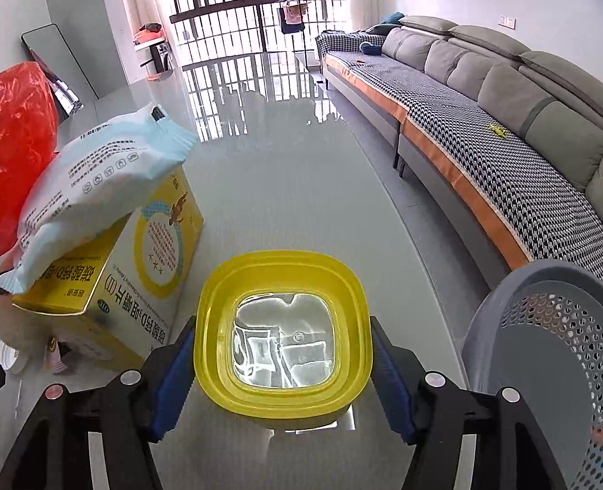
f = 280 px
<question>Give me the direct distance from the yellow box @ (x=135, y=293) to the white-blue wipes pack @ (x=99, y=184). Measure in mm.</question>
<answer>51</answer>
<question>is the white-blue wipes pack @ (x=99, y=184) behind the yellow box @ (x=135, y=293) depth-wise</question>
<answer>No.</answer>
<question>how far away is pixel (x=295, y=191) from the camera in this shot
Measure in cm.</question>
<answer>20.6</answer>
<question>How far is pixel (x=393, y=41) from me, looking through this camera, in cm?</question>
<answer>189.6</answer>
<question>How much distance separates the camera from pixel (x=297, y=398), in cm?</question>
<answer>8.8</answer>
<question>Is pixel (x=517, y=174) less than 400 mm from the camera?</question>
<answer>No.</answer>
